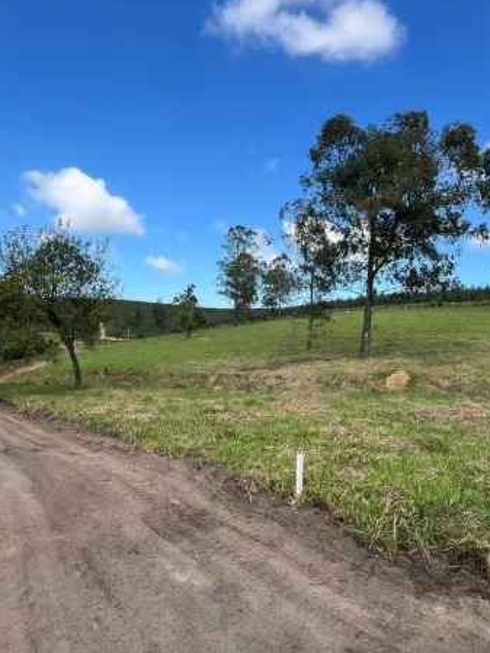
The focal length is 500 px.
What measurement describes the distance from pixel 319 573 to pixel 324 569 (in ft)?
0.31

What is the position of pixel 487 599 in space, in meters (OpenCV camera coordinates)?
(1.82, 2.06, 3.74)

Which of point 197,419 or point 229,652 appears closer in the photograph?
point 229,652

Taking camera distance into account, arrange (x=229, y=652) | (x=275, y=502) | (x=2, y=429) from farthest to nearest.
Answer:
(x=2, y=429)
(x=275, y=502)
(x=229, y=652)

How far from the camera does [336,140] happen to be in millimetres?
24580

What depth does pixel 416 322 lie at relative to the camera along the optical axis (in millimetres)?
45616

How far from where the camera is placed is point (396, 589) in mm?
3913

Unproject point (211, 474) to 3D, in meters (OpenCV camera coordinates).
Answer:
(-0.46, 2.04, 6.82)

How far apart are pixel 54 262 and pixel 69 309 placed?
219 cm

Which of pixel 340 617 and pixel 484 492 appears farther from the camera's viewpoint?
pixel 484 492

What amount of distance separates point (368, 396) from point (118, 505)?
11.3 metres

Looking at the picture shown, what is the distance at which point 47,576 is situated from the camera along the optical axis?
4.21 meters

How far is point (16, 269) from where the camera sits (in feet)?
70.6

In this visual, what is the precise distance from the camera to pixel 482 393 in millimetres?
16230

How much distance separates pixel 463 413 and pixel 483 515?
7421 mm

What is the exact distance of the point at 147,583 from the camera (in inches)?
160

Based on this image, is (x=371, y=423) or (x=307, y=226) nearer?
(x=371, y=423)

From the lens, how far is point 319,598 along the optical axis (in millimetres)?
3803

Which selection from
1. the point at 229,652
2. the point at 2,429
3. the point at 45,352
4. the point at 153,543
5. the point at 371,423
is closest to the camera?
the point at 229,652

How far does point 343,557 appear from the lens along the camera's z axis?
4.46 m

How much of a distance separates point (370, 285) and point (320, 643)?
23534 millimetres

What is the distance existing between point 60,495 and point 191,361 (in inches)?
970

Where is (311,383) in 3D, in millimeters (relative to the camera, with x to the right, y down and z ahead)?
(2643, 2267, 19866)
